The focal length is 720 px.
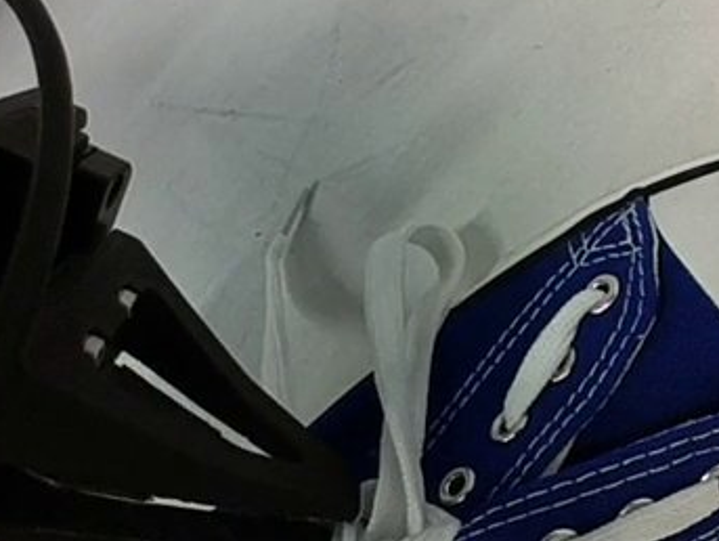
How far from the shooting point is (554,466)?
0.139 meters

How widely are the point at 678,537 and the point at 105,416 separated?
0.106 metres

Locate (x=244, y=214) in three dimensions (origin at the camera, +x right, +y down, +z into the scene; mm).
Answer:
(-40, -19, 249)

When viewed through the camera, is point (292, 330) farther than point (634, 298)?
Yes

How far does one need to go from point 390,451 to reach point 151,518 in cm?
5.2

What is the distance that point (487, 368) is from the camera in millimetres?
162

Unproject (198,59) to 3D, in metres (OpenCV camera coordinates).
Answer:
(-0.067, -0.086, 0.284)

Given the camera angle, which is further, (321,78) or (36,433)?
(321,78)

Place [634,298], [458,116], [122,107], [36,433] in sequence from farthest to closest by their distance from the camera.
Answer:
[122,107] → [458,116] → [634,298] → [36,433]

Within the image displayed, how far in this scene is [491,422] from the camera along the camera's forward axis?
0.503ft

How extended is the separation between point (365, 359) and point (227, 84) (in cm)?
12.6

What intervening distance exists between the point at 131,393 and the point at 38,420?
1.7 centimetres

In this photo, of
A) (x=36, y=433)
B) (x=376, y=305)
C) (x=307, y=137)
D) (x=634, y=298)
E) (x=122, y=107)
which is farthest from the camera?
(x=122, y=107)

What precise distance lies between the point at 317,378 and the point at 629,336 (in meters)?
0.105

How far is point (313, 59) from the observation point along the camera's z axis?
255mm

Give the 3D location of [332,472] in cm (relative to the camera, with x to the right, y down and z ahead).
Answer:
(-0.6, 4.2, 14.7)

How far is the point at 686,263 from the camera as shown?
141 millimetres

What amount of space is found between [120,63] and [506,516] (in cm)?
26.5

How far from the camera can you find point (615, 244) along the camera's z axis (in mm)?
153

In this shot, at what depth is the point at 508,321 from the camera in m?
0.164

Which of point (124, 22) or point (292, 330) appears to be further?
point (124, 22)

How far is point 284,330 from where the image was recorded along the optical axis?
229 mm

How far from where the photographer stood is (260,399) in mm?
151
